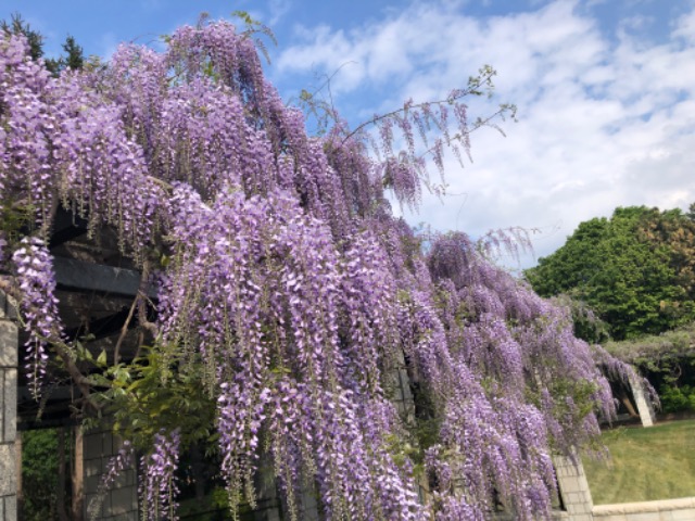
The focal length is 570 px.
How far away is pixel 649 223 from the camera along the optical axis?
86.9ft

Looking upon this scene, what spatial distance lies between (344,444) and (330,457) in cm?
13

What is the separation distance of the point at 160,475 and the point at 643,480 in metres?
13.4

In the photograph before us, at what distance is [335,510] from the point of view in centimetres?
318

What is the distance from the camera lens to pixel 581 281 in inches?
1059

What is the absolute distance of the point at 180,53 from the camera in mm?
4684

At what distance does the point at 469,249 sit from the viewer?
787cm

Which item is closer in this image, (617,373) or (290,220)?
(290,220)

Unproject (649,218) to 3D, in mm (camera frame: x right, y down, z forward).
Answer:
(14197, -1963, 26625)

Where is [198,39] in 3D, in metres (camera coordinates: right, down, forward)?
(-1.25, -1.85, 4.76)

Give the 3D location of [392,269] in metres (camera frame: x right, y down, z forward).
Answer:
(0.47, 0.10, 5.87)

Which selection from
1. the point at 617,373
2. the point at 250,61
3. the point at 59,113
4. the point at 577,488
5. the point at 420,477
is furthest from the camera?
the point at 617,373

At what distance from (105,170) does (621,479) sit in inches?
559

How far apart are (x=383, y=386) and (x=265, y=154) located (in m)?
2.00

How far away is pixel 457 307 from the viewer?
7.26 meters

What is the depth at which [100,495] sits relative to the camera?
3.99 m

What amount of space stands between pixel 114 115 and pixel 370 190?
3235mm

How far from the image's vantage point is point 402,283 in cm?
593

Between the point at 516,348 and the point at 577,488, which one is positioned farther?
the point at 577,488

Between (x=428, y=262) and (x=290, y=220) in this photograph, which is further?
(x=428, y=262)

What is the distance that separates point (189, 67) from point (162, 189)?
55.3 inches

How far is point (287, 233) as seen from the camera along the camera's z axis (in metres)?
3.34

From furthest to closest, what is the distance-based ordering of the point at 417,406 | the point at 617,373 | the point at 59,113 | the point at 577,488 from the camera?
the point at 617,373, the point at 577,488, the point at 417,406, the point at 59,113
